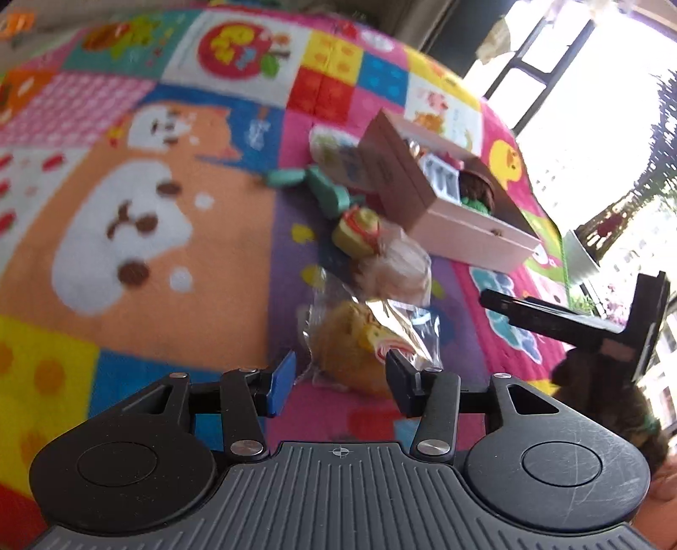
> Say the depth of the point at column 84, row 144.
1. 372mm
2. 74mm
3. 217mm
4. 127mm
3
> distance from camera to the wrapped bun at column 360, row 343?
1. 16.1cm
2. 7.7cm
1
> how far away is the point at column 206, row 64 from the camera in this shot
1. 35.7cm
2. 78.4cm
1
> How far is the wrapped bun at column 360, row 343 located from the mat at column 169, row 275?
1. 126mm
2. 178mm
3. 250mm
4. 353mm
1
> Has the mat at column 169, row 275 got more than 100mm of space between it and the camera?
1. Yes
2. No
1
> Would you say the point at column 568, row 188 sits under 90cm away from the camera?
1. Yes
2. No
2
